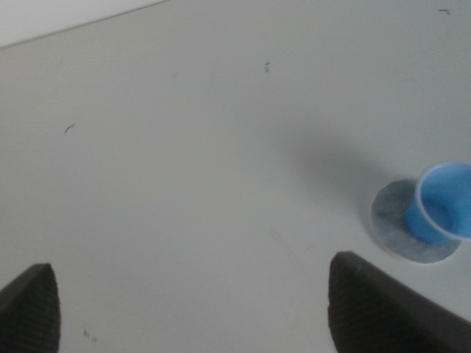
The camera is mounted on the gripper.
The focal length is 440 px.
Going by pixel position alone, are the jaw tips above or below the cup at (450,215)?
below
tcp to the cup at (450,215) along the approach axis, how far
28.3 centimetres
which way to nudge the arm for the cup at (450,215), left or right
right
